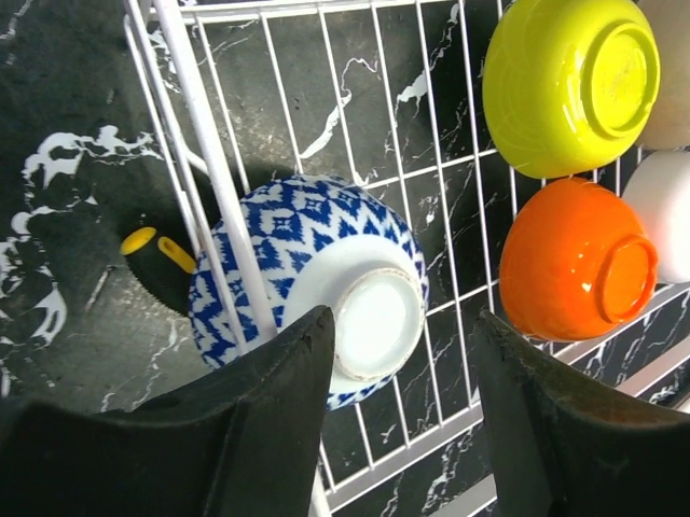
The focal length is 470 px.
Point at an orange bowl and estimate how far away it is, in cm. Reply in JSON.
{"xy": [580, 257], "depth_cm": 27.6}
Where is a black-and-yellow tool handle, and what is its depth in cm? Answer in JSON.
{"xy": [161, 263], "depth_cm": 21.7}
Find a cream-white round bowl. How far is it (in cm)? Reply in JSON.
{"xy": [685, 199], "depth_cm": 32.6}
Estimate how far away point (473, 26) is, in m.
0.301
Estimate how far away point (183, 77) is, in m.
0.105
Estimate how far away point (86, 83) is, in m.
0.205
